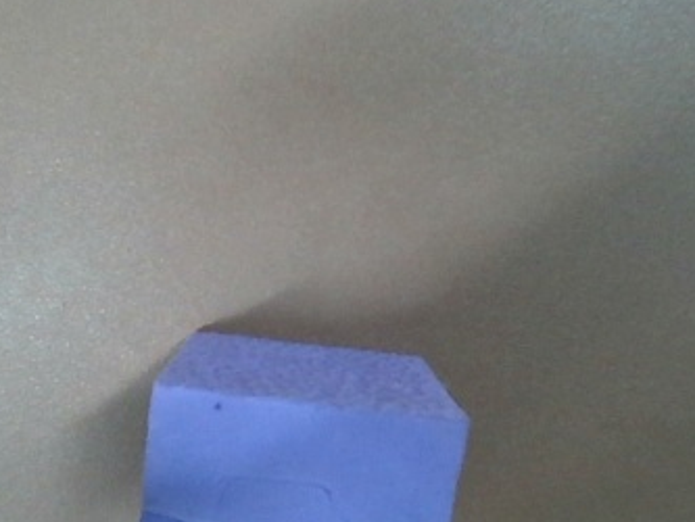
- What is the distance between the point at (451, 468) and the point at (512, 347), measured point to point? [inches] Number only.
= 2.6
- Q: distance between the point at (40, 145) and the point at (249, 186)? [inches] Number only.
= 2.1
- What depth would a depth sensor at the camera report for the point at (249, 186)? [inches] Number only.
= 8.0
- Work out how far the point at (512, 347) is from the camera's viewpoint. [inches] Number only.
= 8.3
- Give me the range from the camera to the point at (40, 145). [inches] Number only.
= 7.8
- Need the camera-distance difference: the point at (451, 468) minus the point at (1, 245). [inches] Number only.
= -1.9
